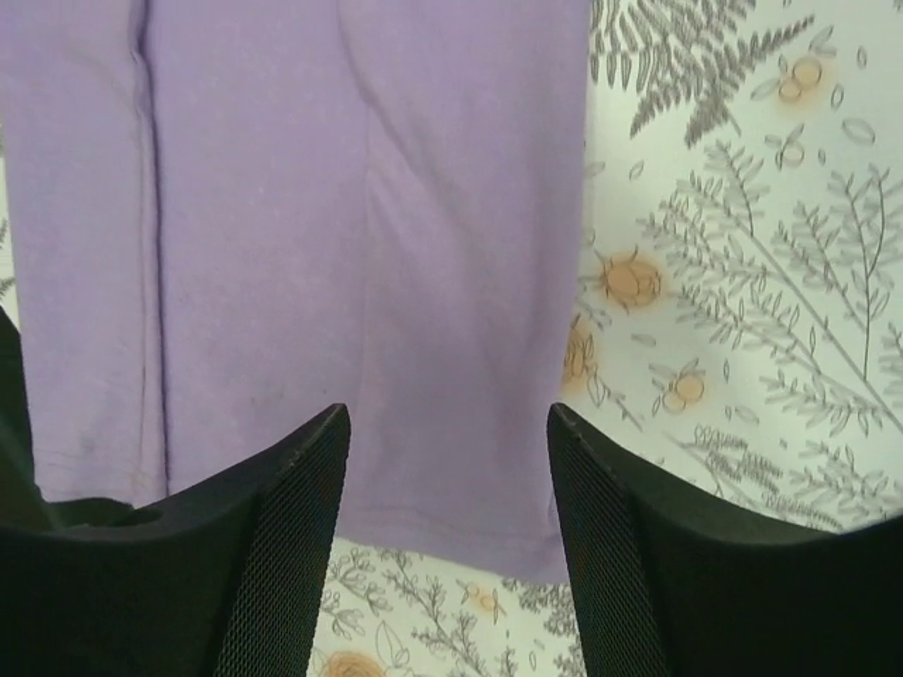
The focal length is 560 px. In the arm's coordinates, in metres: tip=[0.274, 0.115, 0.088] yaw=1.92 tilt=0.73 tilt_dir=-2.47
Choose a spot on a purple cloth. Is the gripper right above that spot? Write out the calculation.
Purple cloth: pixel (302, 208)
Spot straight below the gripper: (503, 358)
Error right in the picture ≈ -0.087 m
Error up in the picture ≈ 0.060 m
Picture right, in the arm's axes = (cos(yaw), sin(yaw)) = (cos(1.92), sin(1.92)) = (-0.342, 0.940)
Picture up, in the arm's axes = (-sin(yaw), cos(yaw)) = (-0.940, -0.342)
Move = error right × picture right + error up × picture up = -0.087 × (-0.342, 0.940) + 0.060 × (-0.940, -0.342) = (-0.027, -0.102) m
Goal = tip + move = (0.274, 0.115) + (-0.027, -0.102) = (0.247, 0.013) m
Distance to move = √((-0.027)² + (-0.102)²) = 0.106 m
Lined up (within 0.02 m)? 0.106 ≥ 0.02, so no
